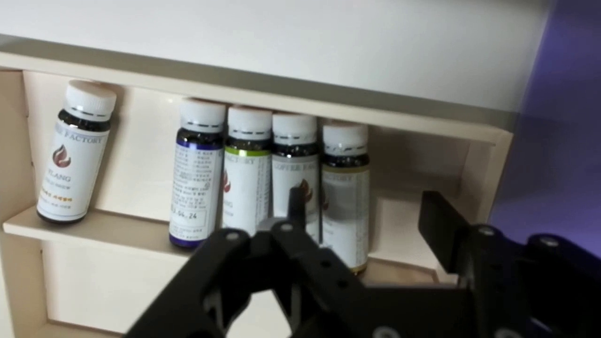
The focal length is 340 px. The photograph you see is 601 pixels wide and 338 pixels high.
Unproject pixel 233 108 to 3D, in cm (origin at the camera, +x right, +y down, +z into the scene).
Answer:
(-3.4, -3.1, 17.0)

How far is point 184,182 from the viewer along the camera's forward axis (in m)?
0.178

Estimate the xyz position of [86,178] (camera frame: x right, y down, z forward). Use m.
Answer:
(-0.118, 0.004, 0.187)

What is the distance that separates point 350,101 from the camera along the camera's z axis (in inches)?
7.01

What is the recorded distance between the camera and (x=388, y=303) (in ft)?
0.270

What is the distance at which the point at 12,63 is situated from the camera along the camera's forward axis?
0.538ft

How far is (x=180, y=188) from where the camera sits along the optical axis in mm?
180

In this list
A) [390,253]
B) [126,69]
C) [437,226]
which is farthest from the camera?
[390,253]

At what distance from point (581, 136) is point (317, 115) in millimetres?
133

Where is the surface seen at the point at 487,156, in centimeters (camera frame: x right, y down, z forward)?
(8.4, -0.7, 15.7)

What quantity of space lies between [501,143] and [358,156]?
2.45 inches

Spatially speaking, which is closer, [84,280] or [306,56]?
[306,56]

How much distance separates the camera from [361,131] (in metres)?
0.168

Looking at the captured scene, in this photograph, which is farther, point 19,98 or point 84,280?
point 84,280

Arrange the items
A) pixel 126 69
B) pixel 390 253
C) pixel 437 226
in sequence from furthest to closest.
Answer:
pixel 390 253
pixel 126 69
pixel 437 226

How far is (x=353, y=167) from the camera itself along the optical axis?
0.560 feet

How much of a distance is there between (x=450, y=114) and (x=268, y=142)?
0.094 metres

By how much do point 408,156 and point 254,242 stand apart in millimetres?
103

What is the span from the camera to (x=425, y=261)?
0.662 ft

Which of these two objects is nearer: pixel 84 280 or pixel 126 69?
pixel 126 69

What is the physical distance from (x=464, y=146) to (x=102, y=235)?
204 mm

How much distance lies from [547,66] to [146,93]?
0.674 ft

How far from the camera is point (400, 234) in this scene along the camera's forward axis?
19.9 centimetres
